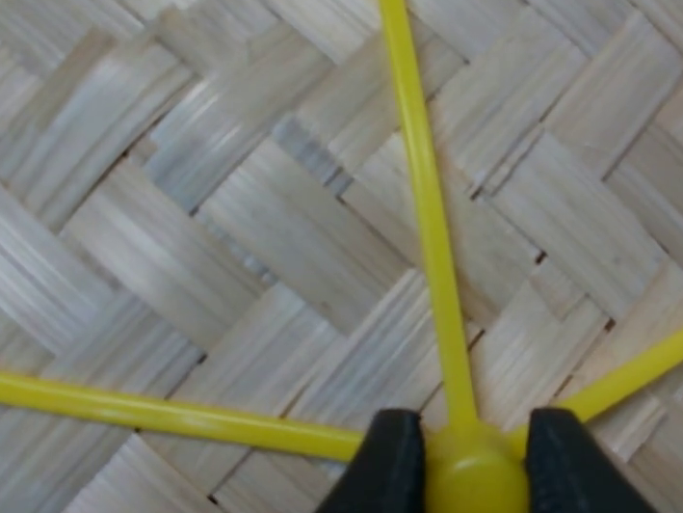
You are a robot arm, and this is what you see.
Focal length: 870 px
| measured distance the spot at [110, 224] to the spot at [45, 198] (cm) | 1.0 |
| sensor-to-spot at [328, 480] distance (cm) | 12.1 |
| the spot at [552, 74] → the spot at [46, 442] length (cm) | 8.8 |
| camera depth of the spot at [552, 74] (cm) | 12.9 |
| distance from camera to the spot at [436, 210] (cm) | 12.4 |
